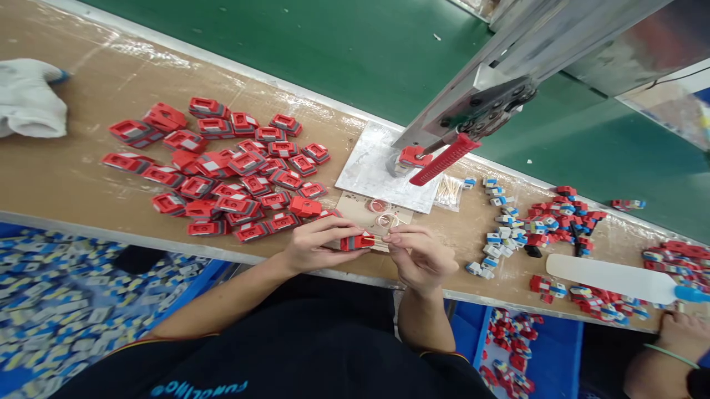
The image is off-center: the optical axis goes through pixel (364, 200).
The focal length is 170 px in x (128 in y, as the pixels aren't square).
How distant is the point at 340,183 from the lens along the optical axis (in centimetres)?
31.5

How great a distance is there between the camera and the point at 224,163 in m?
0.249

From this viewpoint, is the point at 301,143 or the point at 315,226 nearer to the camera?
the point at 315,226

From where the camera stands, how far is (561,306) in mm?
431

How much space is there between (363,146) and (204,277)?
46.4 centimetres

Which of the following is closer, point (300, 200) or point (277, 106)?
point (300, 200)

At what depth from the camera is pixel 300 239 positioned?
8.13 inches

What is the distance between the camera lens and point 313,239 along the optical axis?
209 millimetres

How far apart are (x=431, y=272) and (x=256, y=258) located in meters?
0.264

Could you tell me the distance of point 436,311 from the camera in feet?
0.825

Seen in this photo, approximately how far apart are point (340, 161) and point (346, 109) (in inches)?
5.72

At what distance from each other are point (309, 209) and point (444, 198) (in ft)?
0.901

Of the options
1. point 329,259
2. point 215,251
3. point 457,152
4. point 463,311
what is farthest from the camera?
point 463,311

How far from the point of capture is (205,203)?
0.826ft

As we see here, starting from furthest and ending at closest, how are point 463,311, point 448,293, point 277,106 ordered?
point 463,311 > point 448,293 > point 277,106

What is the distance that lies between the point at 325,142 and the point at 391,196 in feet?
0.612

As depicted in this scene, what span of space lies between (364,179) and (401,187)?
0.077m

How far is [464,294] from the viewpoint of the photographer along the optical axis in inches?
14.43

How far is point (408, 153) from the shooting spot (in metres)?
0.262

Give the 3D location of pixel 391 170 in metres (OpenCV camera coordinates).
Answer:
(0.052, -0.079, 0.339)

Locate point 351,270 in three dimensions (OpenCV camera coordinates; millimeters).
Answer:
(-24, 171, 319)

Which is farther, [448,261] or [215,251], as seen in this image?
[215,251]

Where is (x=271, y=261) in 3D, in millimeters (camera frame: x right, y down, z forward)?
(-137, 118, 253)
